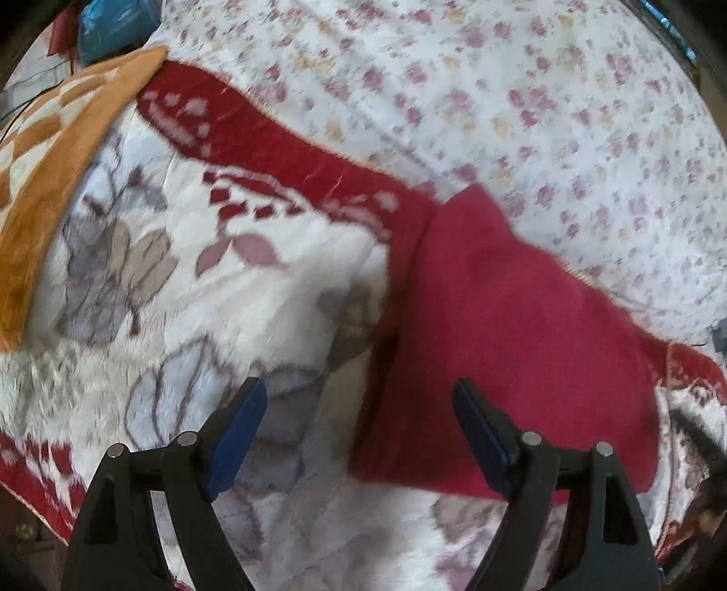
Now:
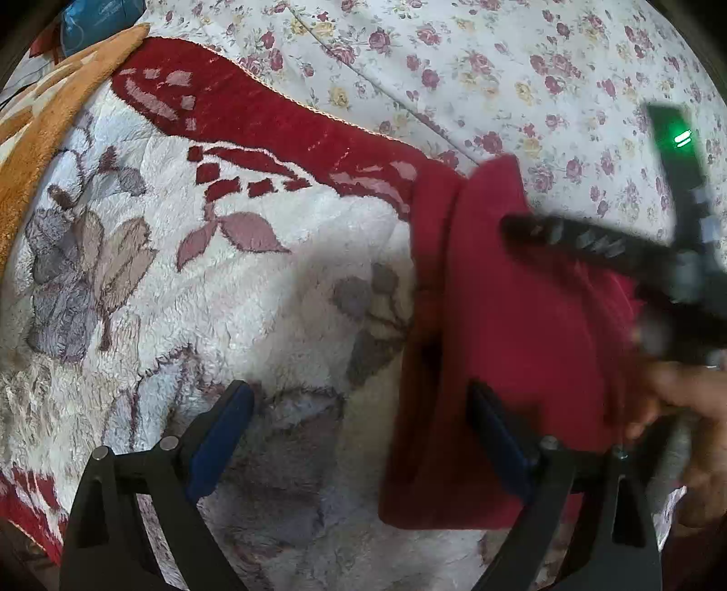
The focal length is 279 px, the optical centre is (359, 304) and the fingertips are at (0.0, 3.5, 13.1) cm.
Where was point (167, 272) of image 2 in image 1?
[187, 279]
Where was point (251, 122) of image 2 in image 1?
[257, 151]
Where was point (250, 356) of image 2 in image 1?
[254, 343]
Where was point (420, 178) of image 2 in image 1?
[399, 207]
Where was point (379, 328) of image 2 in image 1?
[352, 329]
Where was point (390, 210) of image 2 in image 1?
[370, 236]
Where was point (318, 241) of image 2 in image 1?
[310, 259]
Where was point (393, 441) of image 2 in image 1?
[360, 413]
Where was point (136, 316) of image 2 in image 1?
[162, 311]
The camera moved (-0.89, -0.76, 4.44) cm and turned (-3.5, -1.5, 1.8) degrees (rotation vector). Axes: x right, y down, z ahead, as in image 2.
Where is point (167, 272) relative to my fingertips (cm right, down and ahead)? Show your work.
Same point in image 1: (187, 279)
Lens distortion: too large to triangulate
Depth ~ 14.1 cm
Right of the camera ~ -11.8 cm
Down from the camera ~ -1.9 cm
Offset = (right, down, depth) - fingertips = (-11.8, -1.9, 14.1) - (0.0, 3.5, 13.1) = (-11.8, -5.4, 1.0) cm
Is that point where the fingertips would close? no
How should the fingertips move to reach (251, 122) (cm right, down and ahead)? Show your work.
Same point in image 1: (257, 151)
Lens distortion: too large to triangulate
Depth ~ 21.5 cm
Right of the camera ~ -10.6 cm
Down from the camera ~ -17.8 cm
Offset = (right, down, depth) - fingertips = (-10.6, -17.8, 21.5) - (0.0, 3.5, 13.1) = (-10.6, -21.3, 8.4) cm
Is that point where the fingertips would close? no
